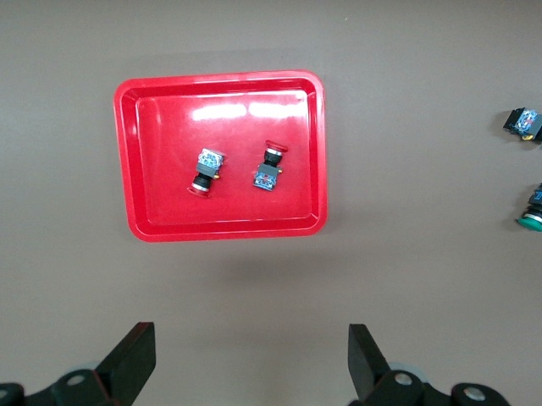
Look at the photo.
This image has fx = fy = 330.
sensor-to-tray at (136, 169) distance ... 545mm
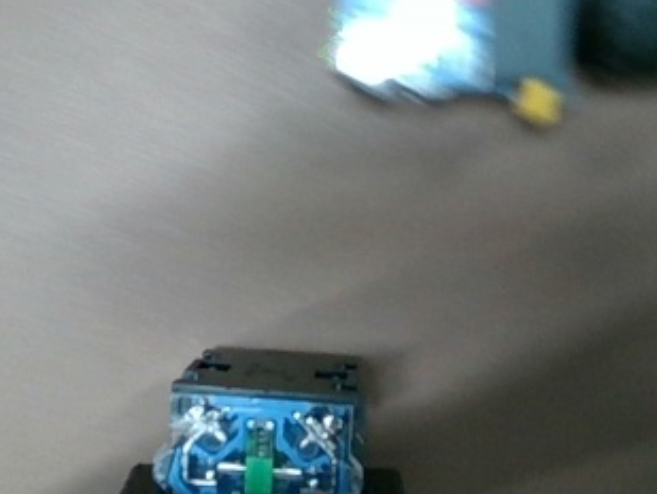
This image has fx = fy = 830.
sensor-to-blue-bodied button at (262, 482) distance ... 145mm
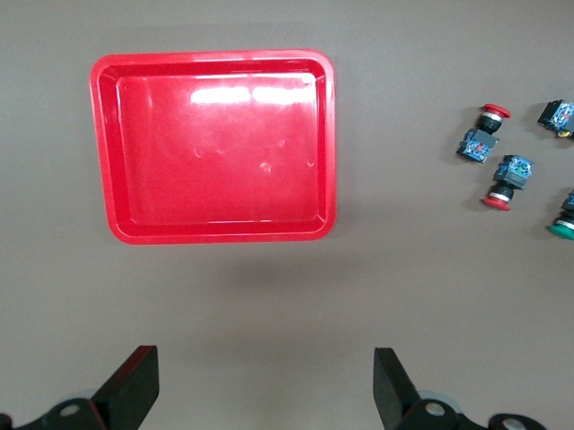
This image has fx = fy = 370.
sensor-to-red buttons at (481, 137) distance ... 508mm
